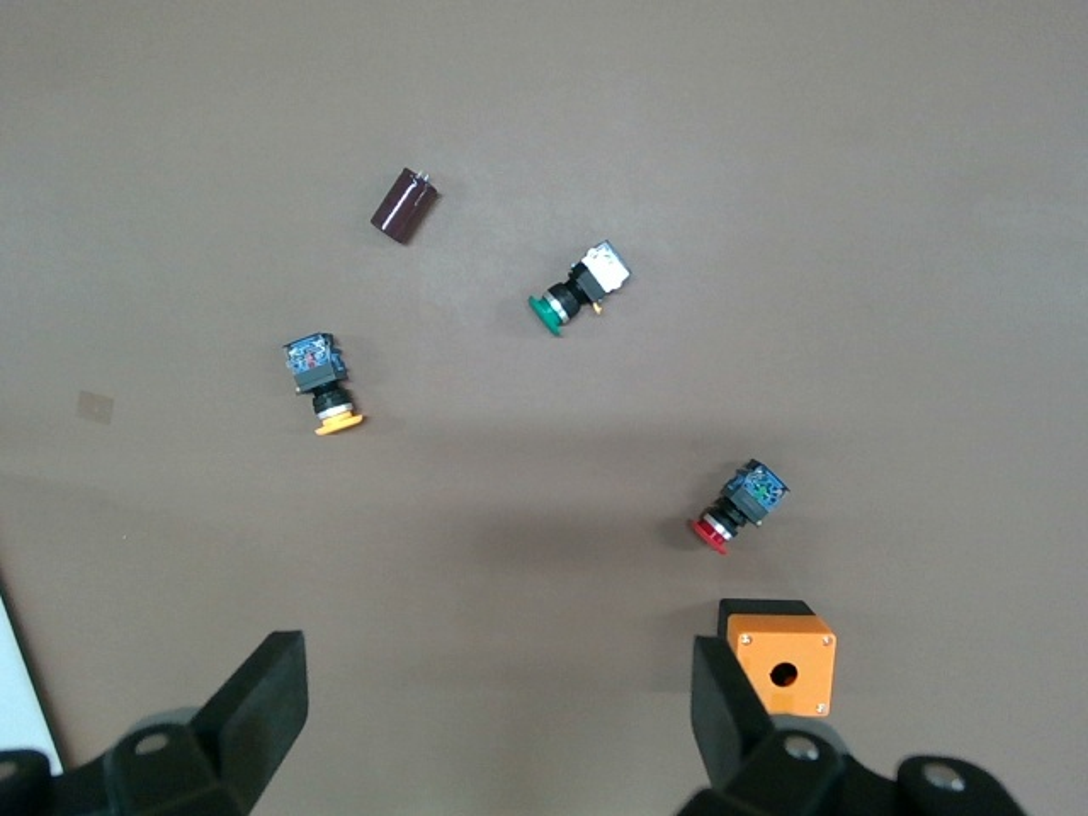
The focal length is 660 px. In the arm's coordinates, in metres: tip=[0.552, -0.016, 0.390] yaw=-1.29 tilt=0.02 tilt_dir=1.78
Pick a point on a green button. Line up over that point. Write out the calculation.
Green button: pixel (575, 289)
Going straight down, the gripper lands at: (541, 428)
Offset right in the image: about 0.030 m
Offset up in the image: about 0.113 m
Image right, in the arm's axes = (cos(yaw), sin(yaw)) = (cos(-1.29), sin(-1.29)) = (0.277, -0.961)
Image up, in the arm's axes = (-sin(yaw), cos(yaw)) = (0.961, 0.277)
Move = offset right * image right + offset up * image up = 0.030 * (0.277, -0.961) + 0.113 * (0.961, 0.277) = (0.117, 0.002) m
New position = tip + move = (0.552, -0.016) + (0.117, 0.002) = (0.669, -0.014) m
Distance to move = sqrt(0.117^2 + 0.002^2) = 0.117 m
Lined up before moving (within 0.02 m)? 0.117 >= 0.02, so no
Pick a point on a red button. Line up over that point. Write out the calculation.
Red button: pixel (736, 505)
Going straight down, the gripper lands at: (541, 428)
Offset right in the image: about 0.160 m
Offset up in the image: about -0.061 m
Image right, in the arm's axes = (cos(yaw), sin(yaw)) = (cos(-1.29), sin(-1.29)) = (0.277, -0.961)
Image up, in the arm's axes = (-sin(yaw), cos(yaw)) = (0.961, 0.277)
Move = offset right * image right + offset up * image up = 0.160 * (0.277, -0.961) + (-0.061) * (0.961, 0.277) = (-0.014, -0.171) m
New position = tip + move = (0.552, -0.016) + (-0.014, -0.171) = (0.538, -0.187) m
Distance to move = sqrt((-0.014)^2 + (-0.171)^2) = 0.172 m
Lined up before moving (within 0.02 m)? 0.172 >= 0.02, so no
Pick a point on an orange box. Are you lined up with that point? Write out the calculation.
Orange box: pixel (782, 662)
Going straight down, the gripper lands at: (541, 428)
Offset right in the image: about 0.192 m
Offset up in the image: about -0.181 m
Image right, in the arm's axes = (cos(yaw), sin(yaw)) = (cos(-1.29), sin(-1.29)) = (0.277, -0.961)
Image up, in the arm's axes = (-sin(yaw), cos(yaw)) = (0.961, 0.277)
Move = offset right * image right + offset up * image up = 0.192 * (0.277, -0.961) + (-0.181) * (0.961, 0.277) = (-0.121, -0.235) m
New position = tip + move = (0.552, -0.016) + (-0.121, -0.235) = (0.431, -0.251) m
Distance to move = sqrt((-0.121)^2 + (-0.235)^2) = 0.264 m
Lined up (within 0.02 m)? 0.264 >= 0.02, so no
